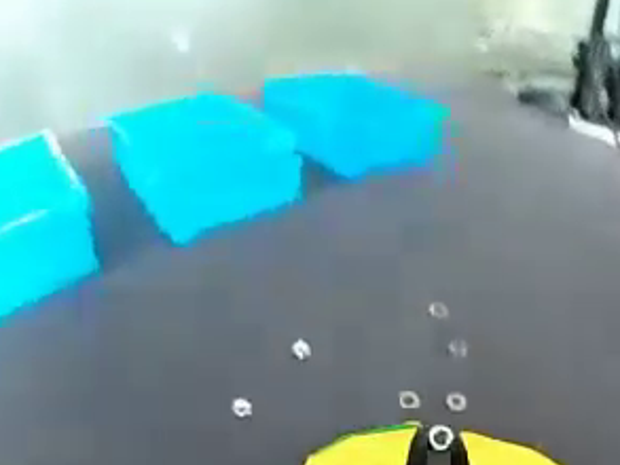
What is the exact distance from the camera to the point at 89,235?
0.261m

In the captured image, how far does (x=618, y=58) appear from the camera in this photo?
0.549 metres

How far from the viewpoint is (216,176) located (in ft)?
0.965

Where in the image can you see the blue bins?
[191,161]

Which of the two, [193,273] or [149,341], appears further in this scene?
[193,273]

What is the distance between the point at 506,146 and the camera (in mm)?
481

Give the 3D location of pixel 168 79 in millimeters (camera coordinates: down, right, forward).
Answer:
(-198, -201, 563)

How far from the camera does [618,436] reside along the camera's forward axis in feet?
0.515

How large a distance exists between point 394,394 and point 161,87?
51.3cm

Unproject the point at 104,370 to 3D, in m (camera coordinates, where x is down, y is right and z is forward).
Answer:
(0.067, -0.109, 0.206)

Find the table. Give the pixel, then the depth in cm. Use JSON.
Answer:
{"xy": [604, 299], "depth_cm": 24.4}

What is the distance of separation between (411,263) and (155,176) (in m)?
0.175

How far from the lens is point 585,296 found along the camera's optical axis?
24.6 centimetres

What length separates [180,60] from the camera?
1.835ft

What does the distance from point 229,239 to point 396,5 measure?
0.614 meters

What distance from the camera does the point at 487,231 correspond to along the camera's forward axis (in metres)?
0.318

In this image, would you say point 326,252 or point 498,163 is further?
point 498,163

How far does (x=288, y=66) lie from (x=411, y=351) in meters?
0.555

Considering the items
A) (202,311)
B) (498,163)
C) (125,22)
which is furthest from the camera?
(125,22)
